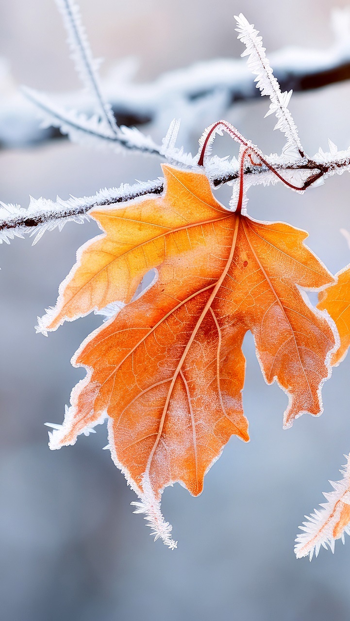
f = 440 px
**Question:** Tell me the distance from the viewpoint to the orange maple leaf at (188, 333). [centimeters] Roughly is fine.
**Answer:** 11cm

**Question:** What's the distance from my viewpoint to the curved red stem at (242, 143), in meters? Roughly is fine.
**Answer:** 0.10m

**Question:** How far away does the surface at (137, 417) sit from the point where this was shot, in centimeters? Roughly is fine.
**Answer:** 11cm

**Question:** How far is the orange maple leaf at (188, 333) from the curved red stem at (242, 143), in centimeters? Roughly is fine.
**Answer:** 5cm

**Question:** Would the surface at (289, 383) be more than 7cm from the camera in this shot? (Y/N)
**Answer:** Y

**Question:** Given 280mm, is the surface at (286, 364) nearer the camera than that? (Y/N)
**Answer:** Y

